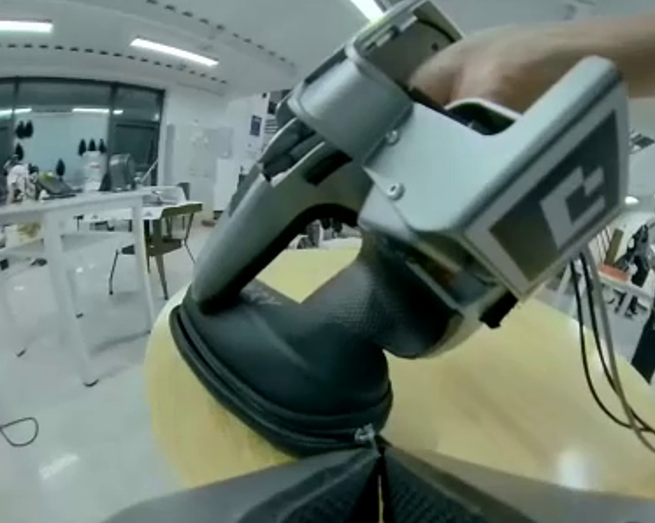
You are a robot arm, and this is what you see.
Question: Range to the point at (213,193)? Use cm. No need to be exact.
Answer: 514

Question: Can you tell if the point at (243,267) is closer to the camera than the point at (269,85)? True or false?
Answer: true

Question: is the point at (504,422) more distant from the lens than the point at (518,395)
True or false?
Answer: false

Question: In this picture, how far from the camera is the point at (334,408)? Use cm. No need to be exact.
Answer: 12

